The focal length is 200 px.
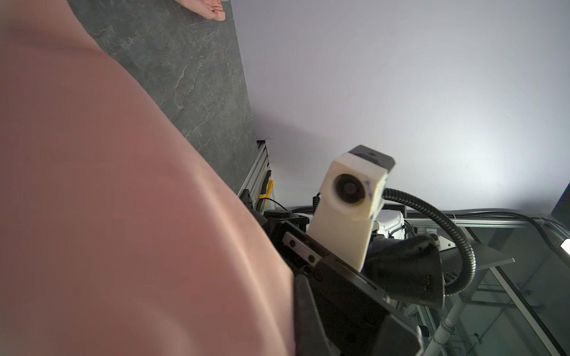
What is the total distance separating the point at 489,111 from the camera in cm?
54.0

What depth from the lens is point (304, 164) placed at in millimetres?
692

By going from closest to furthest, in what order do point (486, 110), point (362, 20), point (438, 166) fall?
point (362, 20), point (486, 110), point (438, 166)

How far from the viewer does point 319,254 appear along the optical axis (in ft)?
0.523

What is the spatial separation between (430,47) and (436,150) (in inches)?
10.82

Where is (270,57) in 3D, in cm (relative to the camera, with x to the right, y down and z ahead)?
(-4.7, -29.1, 52.6)

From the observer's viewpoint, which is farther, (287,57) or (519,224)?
(519,224)

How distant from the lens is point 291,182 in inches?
28.93

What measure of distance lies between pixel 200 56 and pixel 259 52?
0.245m

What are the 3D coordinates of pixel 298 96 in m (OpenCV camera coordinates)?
(0.029, -0.213, 0.573)

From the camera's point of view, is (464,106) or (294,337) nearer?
(294,337)

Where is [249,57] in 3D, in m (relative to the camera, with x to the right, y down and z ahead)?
(-0.103, -0.290, 0.526)

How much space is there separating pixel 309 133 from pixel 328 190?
509 mm

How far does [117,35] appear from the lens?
0.188m

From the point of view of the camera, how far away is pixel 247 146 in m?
0.515

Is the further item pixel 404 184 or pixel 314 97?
pixel 404 184

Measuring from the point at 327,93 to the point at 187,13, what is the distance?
0.377 meters

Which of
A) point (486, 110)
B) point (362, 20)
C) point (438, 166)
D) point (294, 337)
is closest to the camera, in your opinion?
point (294, 337)

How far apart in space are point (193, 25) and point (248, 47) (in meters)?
0.238

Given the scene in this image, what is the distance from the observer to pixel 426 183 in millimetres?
672

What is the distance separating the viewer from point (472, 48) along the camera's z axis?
47.6 centimetres

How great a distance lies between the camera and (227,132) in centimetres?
40.5

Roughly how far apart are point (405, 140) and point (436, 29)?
0.261 meters
